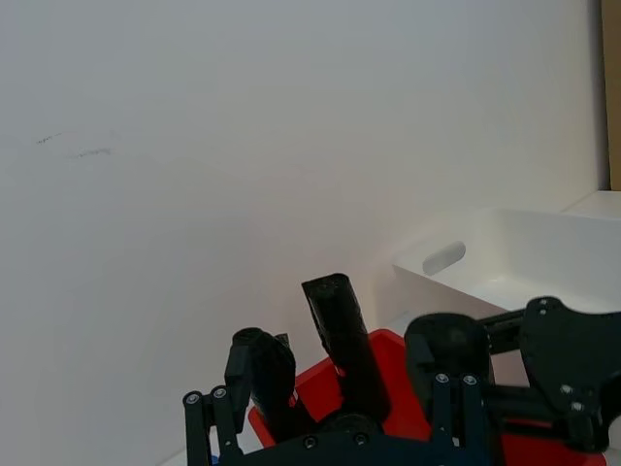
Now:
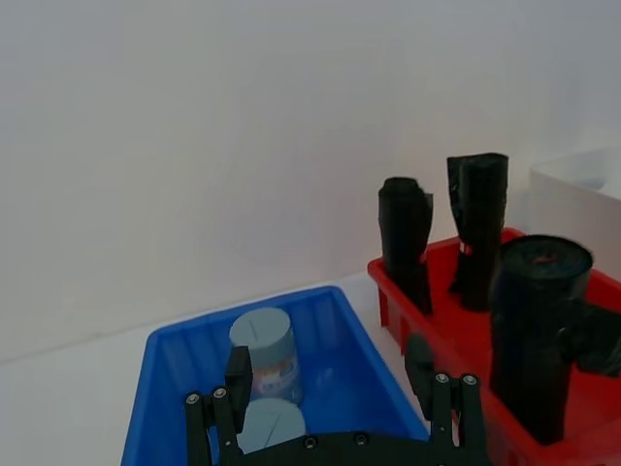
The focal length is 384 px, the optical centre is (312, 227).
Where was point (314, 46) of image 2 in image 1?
[149, 209]
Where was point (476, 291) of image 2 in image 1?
[365, 407]
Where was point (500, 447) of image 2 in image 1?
out of view
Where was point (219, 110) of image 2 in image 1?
[61, 294]
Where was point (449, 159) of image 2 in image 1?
[303, 284]
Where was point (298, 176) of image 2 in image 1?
[167, 331]
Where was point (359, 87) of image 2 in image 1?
[207, 233]
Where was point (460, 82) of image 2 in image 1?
[306, 200]
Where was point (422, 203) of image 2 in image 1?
[275, 349]
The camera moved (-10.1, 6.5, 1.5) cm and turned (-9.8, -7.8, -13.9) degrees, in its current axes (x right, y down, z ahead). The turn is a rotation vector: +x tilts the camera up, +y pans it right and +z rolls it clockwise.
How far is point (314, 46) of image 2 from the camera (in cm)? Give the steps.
Match in image 1: (149, 209)
Lens distortion: small
Corrected for the turn = (149, 209) rotated by (9.8, 7.8, 13.9) degrees = (220, 113)
Shift in x = 220 - 314 = -94 px
Pixels from centre = 220 - 312 = -92 px
Depth = (focal length * move right - pixels from centre * move ahead) / shift = (384 * (-10.1) - (-92) * 1.5) / (-94) = (-3878.4 - (-138)) / (-94) = -3740.4 / (-94) = 39.8 cm
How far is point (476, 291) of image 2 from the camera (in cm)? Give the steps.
Match in image 1: (365, 407)
Lens distortion: small
Corrected for the turn = (365, 407) rotated by (9.8, 7.8, 13.9) degrees = (378, 348)
Shift in x = 378 - 476 = -98 px
Pixels from centre = 378 - 312 = 66 px
Depth = (focal length * move right - pixels from centre * move ahead) / shift = (384 * (-10.1) - 66 * 1.5) / (-98) = (-3878.4 - 99) / (-98) = -3977.4 / (-98) = 40.6 cm
